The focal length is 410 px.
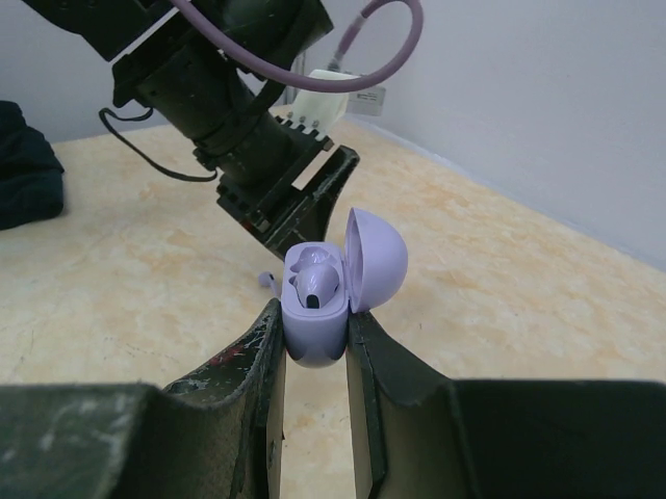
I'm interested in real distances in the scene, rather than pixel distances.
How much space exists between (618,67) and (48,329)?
0.678 meters

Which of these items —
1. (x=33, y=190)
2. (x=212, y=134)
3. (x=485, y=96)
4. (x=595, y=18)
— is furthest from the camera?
(x=485, y=96)

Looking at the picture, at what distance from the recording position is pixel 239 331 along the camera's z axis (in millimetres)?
363

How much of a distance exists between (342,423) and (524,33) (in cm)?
56.5

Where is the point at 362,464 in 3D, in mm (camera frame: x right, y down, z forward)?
(7, 48, 92)

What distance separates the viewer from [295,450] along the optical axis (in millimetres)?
284

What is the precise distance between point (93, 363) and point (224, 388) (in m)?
0.307

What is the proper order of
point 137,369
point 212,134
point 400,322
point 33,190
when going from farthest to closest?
1. point 33,190
2. point 400,322
3. point 137,369
4. point 212,134

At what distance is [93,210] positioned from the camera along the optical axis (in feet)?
1.587

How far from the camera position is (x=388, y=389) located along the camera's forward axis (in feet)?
0.233

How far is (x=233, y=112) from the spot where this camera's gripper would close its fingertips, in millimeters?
171

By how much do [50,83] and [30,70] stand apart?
0.028 m

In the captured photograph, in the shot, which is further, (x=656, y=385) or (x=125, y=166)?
(x=125, y=166)

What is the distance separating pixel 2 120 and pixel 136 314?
1.154ft

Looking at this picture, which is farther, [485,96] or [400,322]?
[485,96]

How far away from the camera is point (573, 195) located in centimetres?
58.4

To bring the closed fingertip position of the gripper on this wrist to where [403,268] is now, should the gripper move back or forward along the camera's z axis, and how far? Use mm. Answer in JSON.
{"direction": "back", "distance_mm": 25}

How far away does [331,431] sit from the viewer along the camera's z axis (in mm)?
298

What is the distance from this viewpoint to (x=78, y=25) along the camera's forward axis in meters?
0.207

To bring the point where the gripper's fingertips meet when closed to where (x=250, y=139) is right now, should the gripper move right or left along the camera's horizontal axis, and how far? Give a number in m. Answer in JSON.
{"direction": "left", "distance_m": 0.053}

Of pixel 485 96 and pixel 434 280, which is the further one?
pixel 485 96

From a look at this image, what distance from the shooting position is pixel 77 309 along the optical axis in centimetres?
36.1

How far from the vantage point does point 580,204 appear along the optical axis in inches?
22.91

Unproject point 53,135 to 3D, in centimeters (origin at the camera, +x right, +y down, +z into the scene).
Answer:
(-45.2, -19.0, 65.3)

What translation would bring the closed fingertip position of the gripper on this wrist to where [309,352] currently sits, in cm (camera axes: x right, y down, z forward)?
(-0.3, 0.9, -2.9)

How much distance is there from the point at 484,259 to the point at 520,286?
55 millimetres

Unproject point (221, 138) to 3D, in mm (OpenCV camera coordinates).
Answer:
(-74, -76, 269)
